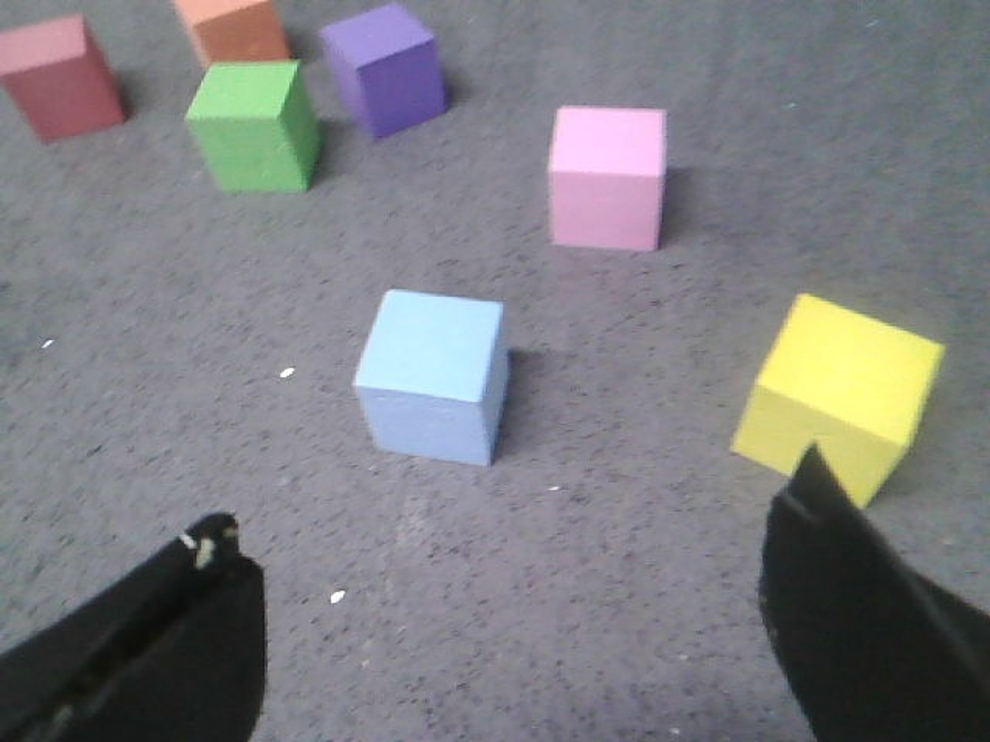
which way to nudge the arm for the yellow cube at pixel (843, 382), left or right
Right.
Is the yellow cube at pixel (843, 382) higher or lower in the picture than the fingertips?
Higher.
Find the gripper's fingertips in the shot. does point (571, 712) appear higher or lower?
Lower.
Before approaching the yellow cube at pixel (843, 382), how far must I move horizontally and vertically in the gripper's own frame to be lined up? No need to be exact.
15 cm right, 6 cm down.
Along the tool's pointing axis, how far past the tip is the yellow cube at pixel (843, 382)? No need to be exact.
20 cm.
